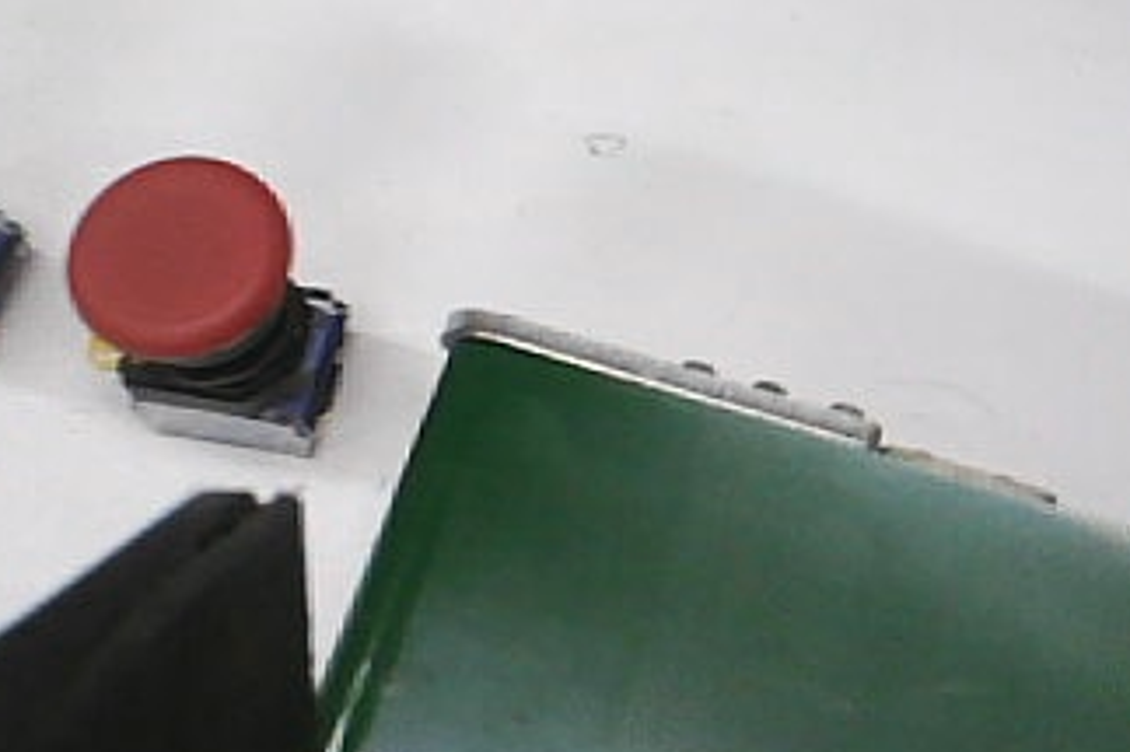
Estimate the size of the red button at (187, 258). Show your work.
Actual span ≈ 3.6 cm
Opposite edges: (71, 258), (288, 258)
Span in pixels = 288 - 71 = 217 px
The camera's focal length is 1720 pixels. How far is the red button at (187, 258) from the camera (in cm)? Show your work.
Distance from the camera = focal length × actual span / span in pixels = 1720 × 3.6 / 217 = 28.5 cm
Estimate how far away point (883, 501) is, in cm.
30.2
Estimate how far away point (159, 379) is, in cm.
33.1
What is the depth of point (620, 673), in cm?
28.7
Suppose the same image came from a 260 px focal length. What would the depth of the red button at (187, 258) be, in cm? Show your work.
Distance from the camera = focal length × actual span / span in pixels = 260 × 3.6 / 217 = 4.3 cm
